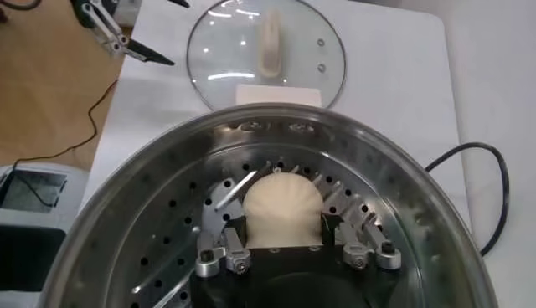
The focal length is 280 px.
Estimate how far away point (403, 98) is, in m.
0.489
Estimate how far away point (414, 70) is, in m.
0.509
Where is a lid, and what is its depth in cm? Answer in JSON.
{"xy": [226, 53], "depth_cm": 48.0}
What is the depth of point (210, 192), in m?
0.266
